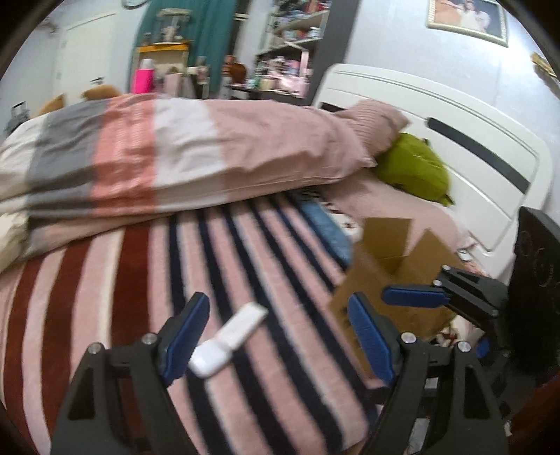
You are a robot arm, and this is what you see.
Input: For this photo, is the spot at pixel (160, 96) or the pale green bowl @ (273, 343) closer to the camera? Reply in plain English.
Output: There isn't a pale green bowl in this view.
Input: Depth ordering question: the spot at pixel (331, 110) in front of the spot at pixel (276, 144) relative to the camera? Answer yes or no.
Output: no
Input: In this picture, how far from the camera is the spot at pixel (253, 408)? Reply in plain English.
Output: Maybe 0.204 m.
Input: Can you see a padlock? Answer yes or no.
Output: no
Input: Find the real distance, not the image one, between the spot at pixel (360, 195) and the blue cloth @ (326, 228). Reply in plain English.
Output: ~0.168 m
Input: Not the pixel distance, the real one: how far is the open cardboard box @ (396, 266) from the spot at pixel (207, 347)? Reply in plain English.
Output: Estimated: 0.340 m.
